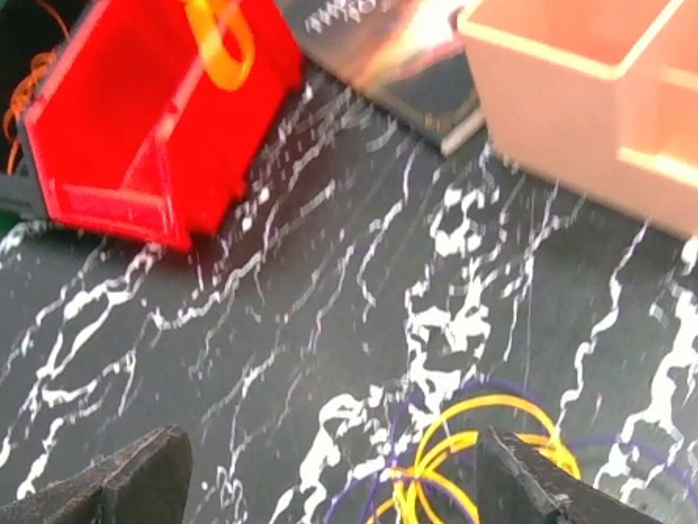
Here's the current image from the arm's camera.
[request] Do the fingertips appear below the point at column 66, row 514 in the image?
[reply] No.
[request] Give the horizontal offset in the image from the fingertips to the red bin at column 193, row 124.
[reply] Left by 0.084 metres.
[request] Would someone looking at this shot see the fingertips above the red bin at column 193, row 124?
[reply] No.
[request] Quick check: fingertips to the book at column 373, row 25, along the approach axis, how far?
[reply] ~0.373 metres.
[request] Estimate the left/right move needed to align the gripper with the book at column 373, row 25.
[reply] Right by 0.020 metres.
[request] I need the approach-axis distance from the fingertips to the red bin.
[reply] ~0.266 metres.
